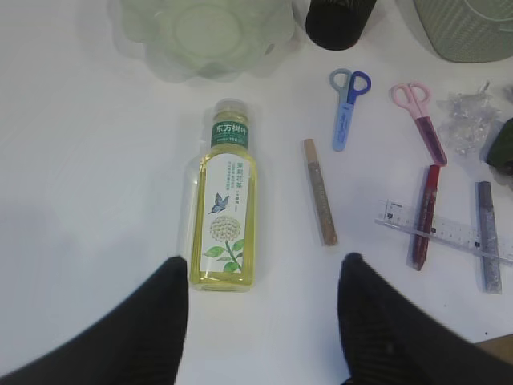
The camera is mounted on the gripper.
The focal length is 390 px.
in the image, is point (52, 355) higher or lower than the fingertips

lower

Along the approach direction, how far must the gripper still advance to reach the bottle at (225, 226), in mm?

about 223 millimetres

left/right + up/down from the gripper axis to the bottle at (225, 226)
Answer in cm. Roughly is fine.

3 centimetres left, then 10 centimetres down

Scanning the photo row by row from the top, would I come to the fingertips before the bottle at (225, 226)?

no

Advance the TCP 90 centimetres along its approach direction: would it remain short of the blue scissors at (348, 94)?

no

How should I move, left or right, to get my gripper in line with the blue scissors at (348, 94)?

right

